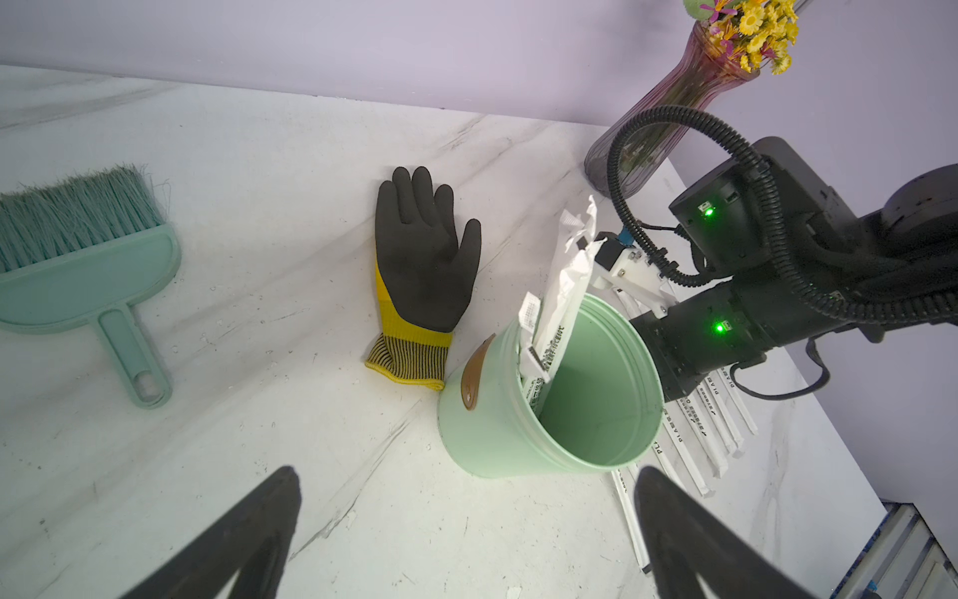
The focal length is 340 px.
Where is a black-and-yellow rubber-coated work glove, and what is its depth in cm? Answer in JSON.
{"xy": [427, 269], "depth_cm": 35.5}
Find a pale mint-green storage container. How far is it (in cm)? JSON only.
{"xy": [594, 396], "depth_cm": 25.8}
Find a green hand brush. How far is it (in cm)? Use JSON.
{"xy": [88, 244], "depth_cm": 26.1}
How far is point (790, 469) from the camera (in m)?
0.454
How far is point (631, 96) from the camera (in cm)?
63.2
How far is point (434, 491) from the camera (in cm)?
28.6
